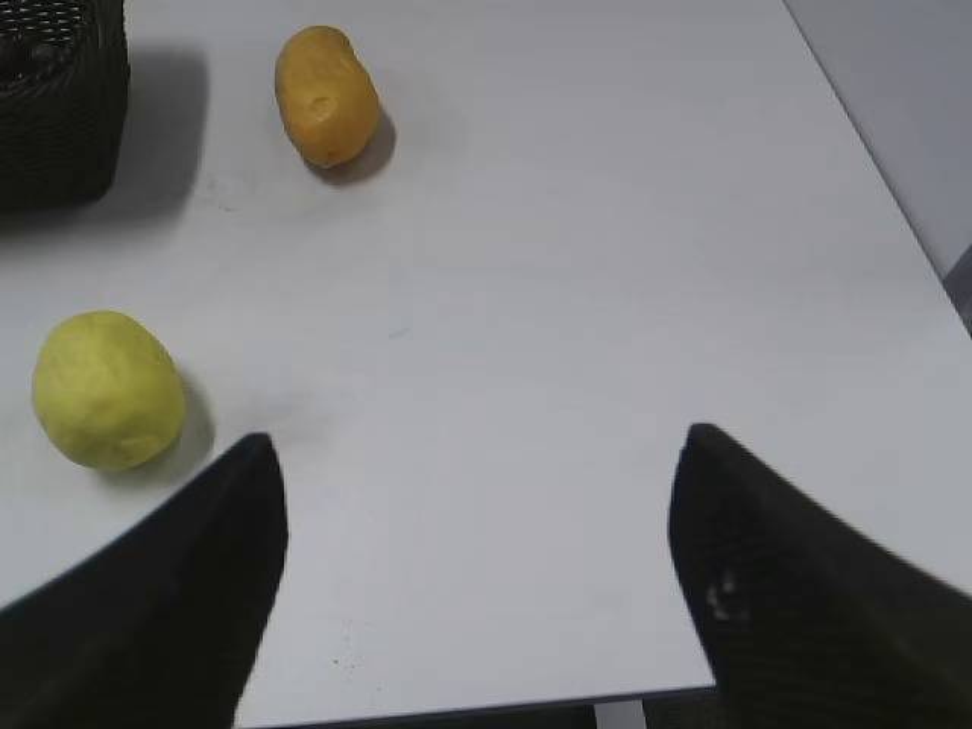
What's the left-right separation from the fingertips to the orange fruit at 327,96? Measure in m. 0.078 meters to the left
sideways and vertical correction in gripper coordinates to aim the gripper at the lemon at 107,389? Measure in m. 0.153 meters to the left, then 0.076 meters down
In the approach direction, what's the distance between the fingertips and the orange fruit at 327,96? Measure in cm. about 32.9 centimeters
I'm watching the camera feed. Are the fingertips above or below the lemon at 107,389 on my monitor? below
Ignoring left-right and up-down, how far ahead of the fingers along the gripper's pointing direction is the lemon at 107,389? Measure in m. about 0.179 meters
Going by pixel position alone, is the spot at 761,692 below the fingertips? yes
